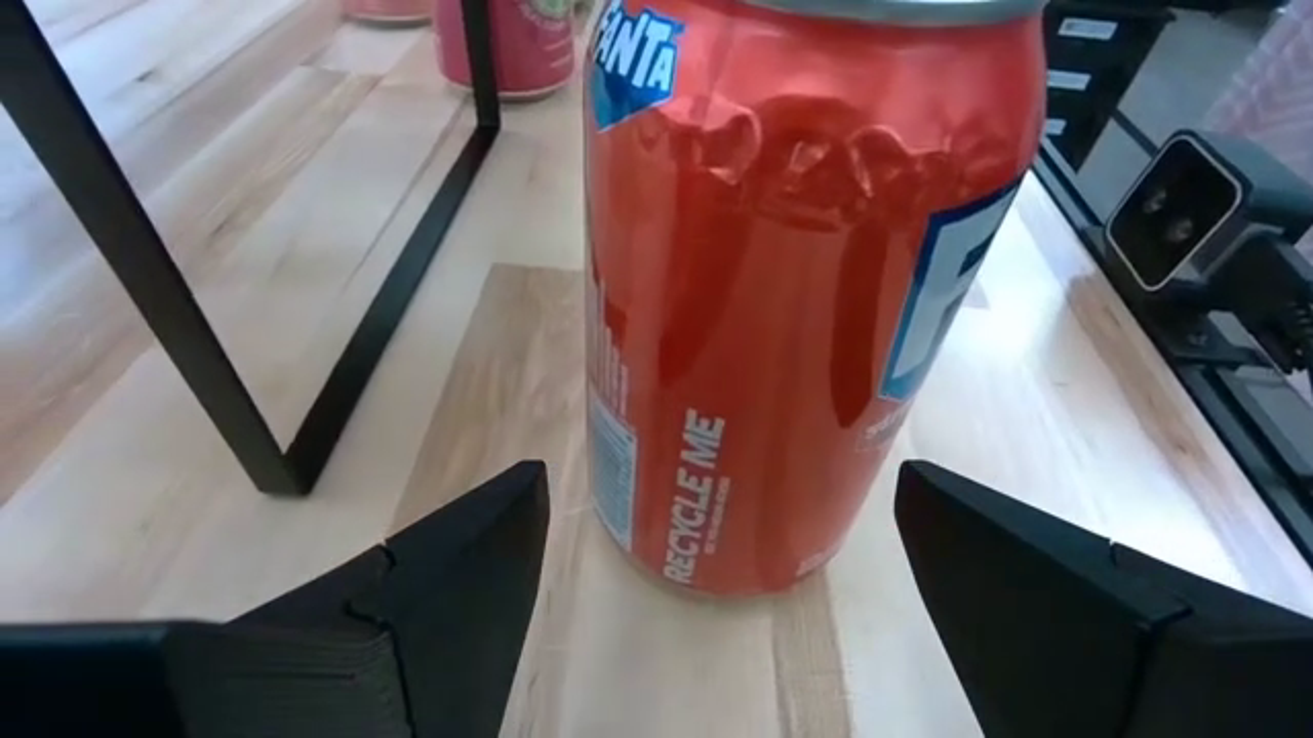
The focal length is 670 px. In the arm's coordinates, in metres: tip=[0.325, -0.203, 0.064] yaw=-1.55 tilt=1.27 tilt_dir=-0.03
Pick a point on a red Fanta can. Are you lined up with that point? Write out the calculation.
Red Fanta can: at (799, 288)
Spot straight below the gripper: (722, 489)
Gap right in the image ≈ 0.002 m
Gap up in the image ≈ 0.001 m
Image right, in the arm's axes = (cos(yaw), sin(yaw)) = (cos(-1.55), sin(-1.55)) = (0.021, -1.000)
Image up, in the arm's axes = (-sin(yaw), cos(yaw)) = (1.000, 0.021)
Move = gap right · image right + gap up · image up = 0.002 · (0.021, -1.000) + 0.001 · (1.000, 0.021) = (0.001, -0.002) m
New position = tip + move = (0.325, -0.203) + (0.001, -0.002) = (0.326, -0.205) m
Length of the move = √(0.001² + (-0.002)²) = 0.002 m
Lined up (within 0.02 m)? 0.002 < 0.02, so yes
